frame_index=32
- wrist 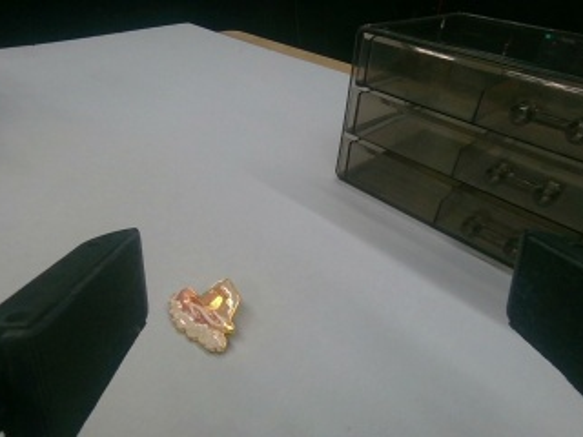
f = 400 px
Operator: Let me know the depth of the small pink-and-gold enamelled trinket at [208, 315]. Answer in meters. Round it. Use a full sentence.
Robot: The small pink-and-gold enamelled trinket at [208, 315] appears at a camera distance of 0.18 m.
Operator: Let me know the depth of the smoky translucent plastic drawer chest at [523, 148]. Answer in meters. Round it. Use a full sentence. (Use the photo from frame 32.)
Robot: Looking through the camera, the smoky translucent plastic drawer chest at [523, 148] is about 0.20 m away.
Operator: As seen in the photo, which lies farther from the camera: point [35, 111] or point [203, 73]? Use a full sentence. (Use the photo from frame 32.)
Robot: Comparing point [203, 73] and point [35, 111], the more distant object is point [203, 73].
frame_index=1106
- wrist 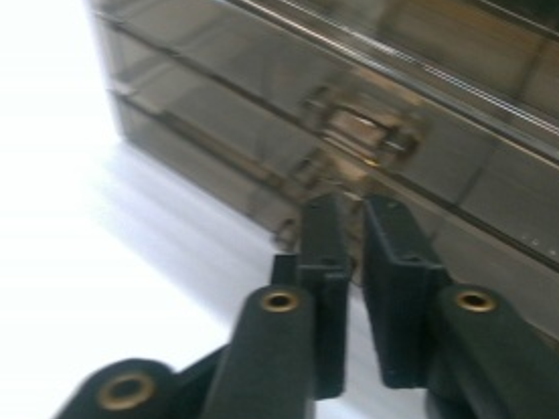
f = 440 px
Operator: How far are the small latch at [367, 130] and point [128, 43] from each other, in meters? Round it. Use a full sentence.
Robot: A straight line from the small latch at [367, 130] to point [128, 43] would be 0.10 m long.
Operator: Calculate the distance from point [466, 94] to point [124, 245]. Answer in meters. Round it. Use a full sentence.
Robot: The real-world distance between point [466, 94] and point [124, 245] is approximately 0.15 m.
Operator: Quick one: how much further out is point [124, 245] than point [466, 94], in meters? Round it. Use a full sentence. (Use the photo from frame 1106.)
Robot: The depth offset of point [124, 245] relative to point [466, 94] is 0.08 m.
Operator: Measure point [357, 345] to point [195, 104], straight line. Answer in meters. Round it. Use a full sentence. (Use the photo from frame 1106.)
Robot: As the crow flies, point [357, 345] to point [195, 104] is 0.11 m.
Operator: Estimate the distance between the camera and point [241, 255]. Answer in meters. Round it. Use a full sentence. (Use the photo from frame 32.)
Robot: Measured from the camera, point [241, 255] is 0.22 m away.
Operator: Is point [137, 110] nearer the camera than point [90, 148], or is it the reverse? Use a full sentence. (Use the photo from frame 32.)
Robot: Of point [137, 110] and point [90, 148], the shallower in depth is point [90, 148].
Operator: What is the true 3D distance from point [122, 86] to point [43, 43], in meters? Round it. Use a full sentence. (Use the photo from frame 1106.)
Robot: The distance from point [122, 86] to point [43, 43] is 0.11 m.
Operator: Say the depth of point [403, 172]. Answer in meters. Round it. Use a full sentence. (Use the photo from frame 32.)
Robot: Point [403, 172] is at a depth of 0.25 m.
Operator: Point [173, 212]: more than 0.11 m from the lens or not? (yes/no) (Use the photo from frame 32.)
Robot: Yes.
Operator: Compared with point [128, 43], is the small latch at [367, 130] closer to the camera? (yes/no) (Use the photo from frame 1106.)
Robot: Yes.
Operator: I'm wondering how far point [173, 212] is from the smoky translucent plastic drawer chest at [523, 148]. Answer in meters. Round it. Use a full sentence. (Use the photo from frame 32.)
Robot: The distance of the smoky translucent plastic drawer chest at [523, 148] from point [173, 212] is about 0.20 m.
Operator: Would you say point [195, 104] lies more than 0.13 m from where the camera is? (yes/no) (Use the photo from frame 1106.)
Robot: Yes.
